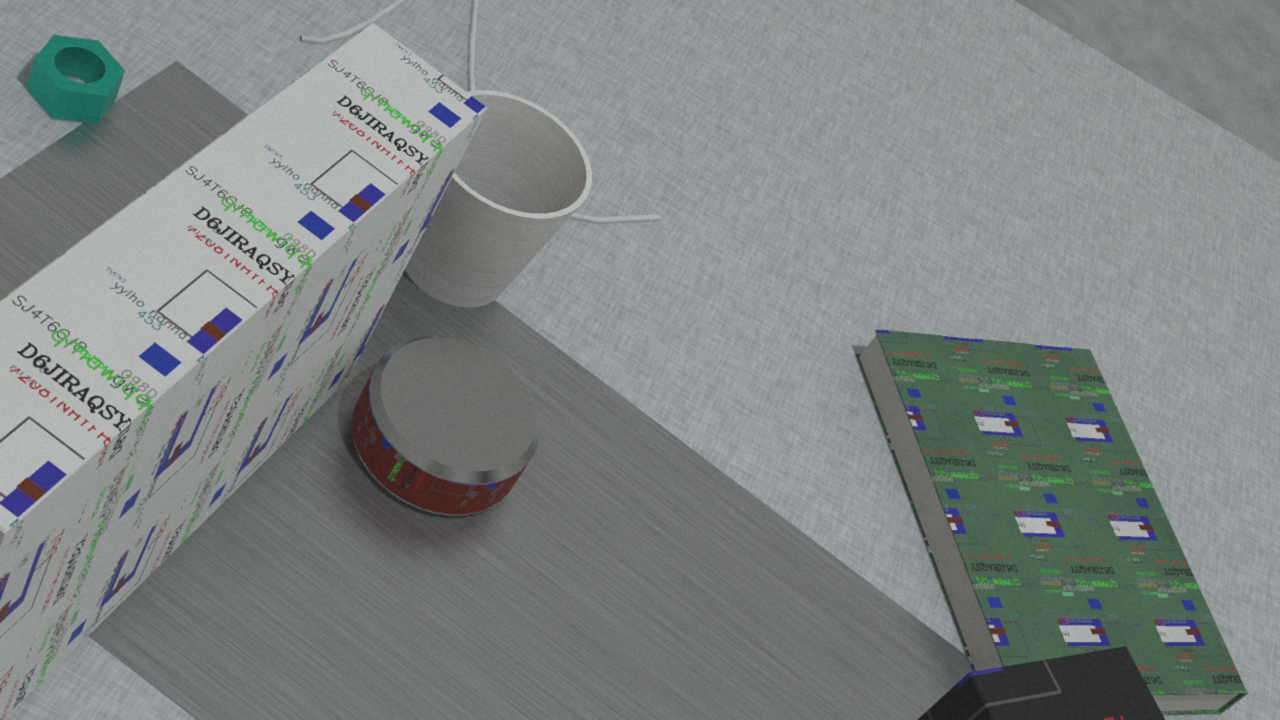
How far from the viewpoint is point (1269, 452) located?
1187mm

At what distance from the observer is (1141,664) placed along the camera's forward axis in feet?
3.227

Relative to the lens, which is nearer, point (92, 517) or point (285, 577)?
point (92, 517)

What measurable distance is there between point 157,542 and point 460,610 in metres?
0.149

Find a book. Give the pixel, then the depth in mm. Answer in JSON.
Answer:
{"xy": [1043, 513], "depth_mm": 1024}

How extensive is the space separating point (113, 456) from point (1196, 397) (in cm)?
77.7

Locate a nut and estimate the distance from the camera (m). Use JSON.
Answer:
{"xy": [81, 66], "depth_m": 0.948}

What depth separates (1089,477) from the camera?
1.059 m

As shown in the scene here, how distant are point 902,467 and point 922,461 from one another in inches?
0.72

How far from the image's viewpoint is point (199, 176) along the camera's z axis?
0.685m

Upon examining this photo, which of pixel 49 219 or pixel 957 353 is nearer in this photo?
pixel 49 219

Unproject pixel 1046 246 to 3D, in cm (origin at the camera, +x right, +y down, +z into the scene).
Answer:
(26.4, -7.4, 122.3)

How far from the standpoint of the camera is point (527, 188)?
0.978 m

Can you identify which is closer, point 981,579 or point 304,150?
point 304,150

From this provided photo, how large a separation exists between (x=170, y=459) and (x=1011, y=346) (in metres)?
0.569

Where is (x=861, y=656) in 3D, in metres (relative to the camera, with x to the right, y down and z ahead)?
(0.110, 0.147, 0.937)

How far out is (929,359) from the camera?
1.064m

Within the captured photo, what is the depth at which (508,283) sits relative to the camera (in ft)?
3.173

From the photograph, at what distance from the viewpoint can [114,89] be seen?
93.9 cm
